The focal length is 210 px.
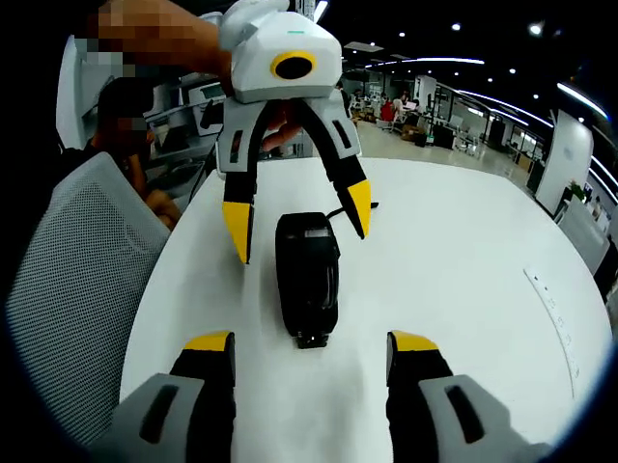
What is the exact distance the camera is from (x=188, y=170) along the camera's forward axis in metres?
1.33

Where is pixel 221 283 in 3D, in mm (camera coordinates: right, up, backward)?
(-99, -48, -205)

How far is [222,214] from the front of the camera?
306mm

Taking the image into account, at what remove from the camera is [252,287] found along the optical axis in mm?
202

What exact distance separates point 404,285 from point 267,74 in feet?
0.75

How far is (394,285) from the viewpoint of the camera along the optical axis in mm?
204

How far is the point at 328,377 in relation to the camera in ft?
0.44

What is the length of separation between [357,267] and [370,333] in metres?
0.08

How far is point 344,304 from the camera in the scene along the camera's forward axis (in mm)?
188

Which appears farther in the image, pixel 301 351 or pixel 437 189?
pixel 437 189

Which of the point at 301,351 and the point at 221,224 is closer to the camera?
the point at 301,351

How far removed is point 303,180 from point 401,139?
448.1cm

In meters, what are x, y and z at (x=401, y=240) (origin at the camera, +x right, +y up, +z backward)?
(0.121, -0.002, -0.258)

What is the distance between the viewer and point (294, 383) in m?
0.13

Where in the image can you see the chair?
(69, 289)

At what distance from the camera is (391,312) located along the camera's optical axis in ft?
0.59

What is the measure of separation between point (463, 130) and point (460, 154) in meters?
1.07

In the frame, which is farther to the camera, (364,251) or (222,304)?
(364,251)
